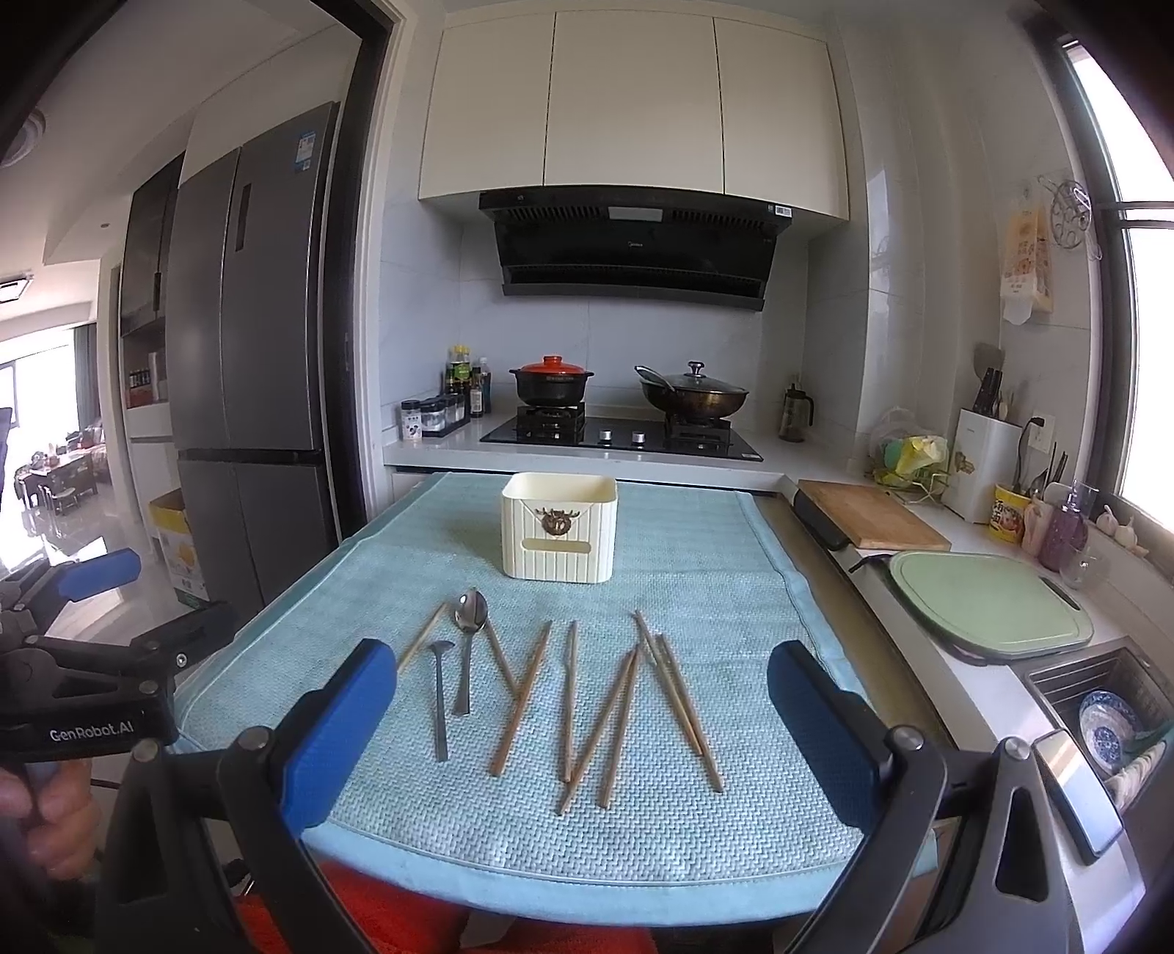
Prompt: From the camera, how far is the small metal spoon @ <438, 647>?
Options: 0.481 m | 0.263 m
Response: 0.481 m

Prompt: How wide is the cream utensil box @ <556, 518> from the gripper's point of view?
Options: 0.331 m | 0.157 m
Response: 0.157 m

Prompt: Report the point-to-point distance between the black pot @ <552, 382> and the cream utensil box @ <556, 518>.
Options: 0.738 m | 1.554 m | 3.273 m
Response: 0.738 m

